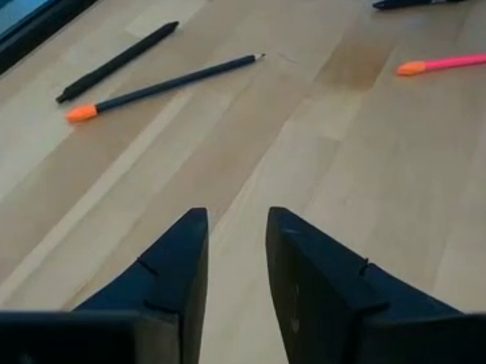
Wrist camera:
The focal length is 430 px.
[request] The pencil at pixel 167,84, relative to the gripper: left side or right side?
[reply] Left
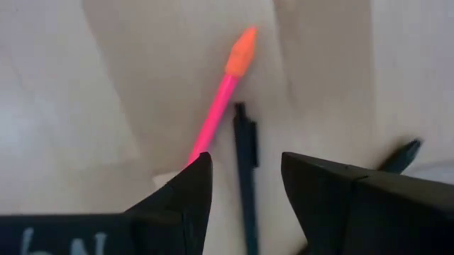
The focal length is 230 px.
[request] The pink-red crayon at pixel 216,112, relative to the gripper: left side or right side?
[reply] Left
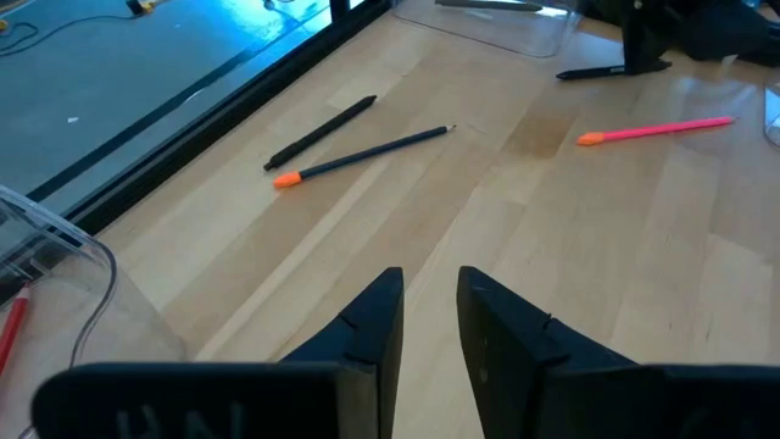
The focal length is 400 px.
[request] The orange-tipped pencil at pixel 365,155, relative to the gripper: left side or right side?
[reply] Left
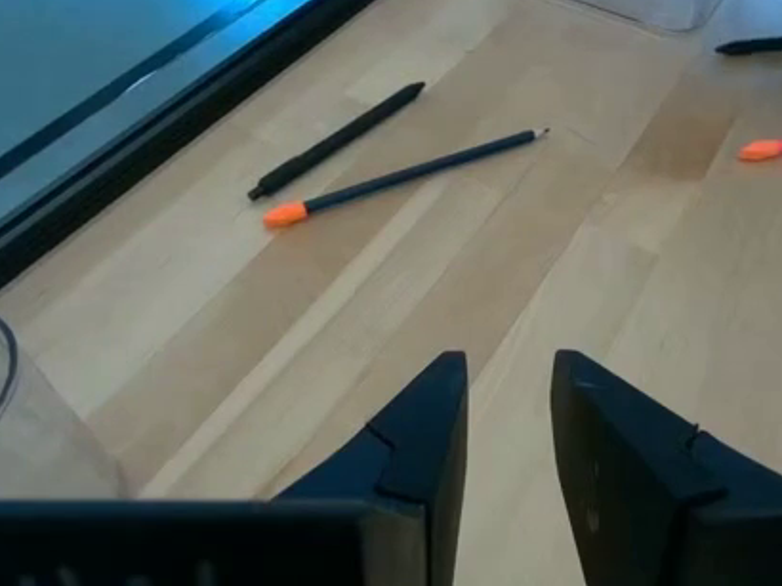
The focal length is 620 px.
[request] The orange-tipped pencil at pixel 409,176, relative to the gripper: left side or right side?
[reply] Left
